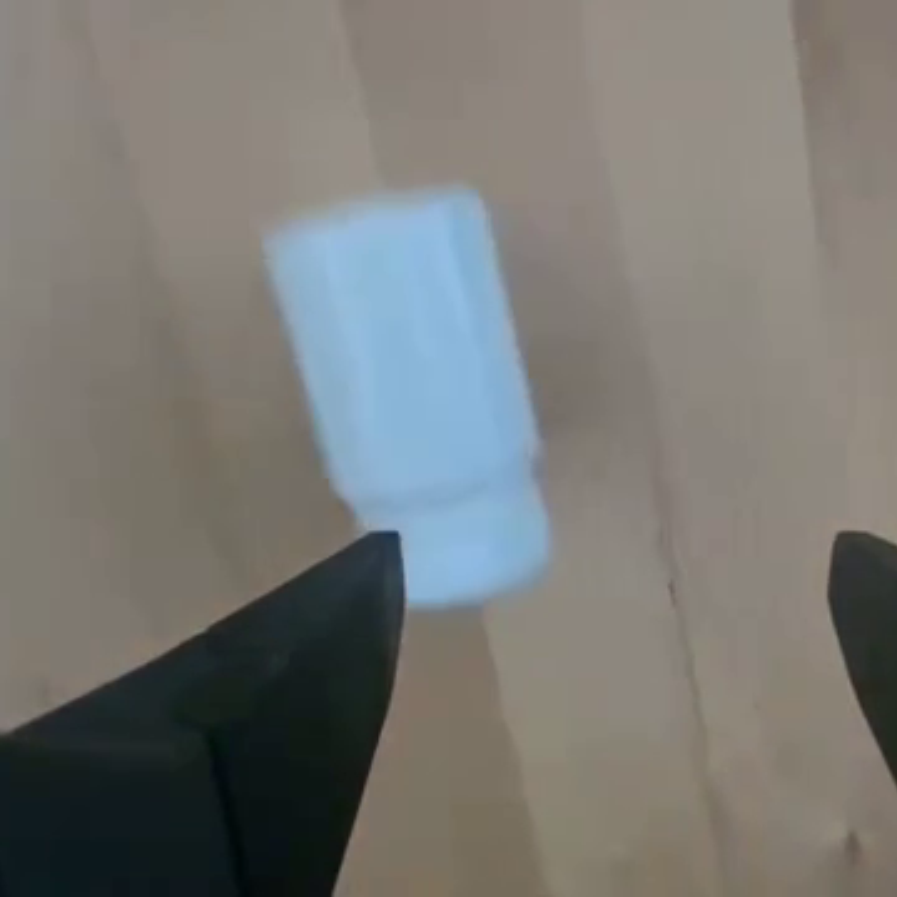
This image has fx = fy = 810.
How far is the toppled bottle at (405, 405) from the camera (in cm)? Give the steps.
Physical span ≈ 4.4 cm
Endpoints: (314, 428), (524, 375)
Span in pixels = √((524 - 314)² + (428 - 375)²) = 217 px
Depth = focal length · physical span / span in pixels = 810 · 4.4 / 217 = 16.4 cm
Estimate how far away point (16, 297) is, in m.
0.155
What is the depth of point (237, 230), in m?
0.160
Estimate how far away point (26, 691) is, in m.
0.169
